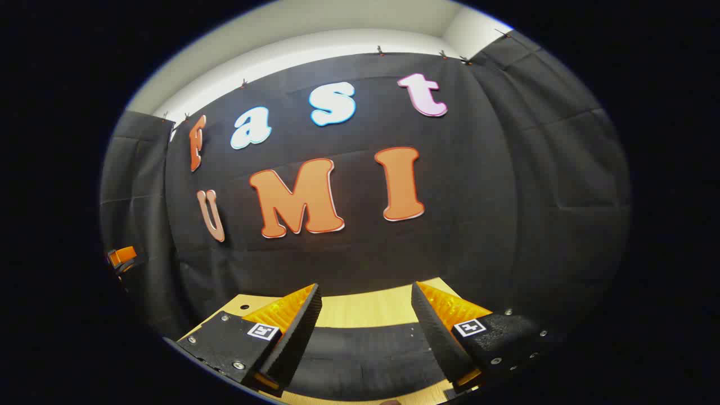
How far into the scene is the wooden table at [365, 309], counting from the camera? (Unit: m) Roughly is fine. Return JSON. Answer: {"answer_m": 0.62}
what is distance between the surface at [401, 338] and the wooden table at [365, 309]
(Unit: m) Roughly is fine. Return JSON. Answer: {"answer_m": 0.24}
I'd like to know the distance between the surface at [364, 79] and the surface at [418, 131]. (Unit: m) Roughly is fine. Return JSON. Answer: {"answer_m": 0.37}
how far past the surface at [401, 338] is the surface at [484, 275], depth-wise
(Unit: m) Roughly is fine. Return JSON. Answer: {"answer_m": 0.28}
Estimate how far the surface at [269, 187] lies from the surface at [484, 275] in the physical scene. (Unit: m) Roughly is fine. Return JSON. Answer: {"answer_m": 1.08}
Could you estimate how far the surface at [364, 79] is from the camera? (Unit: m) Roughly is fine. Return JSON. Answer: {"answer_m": 0.60}
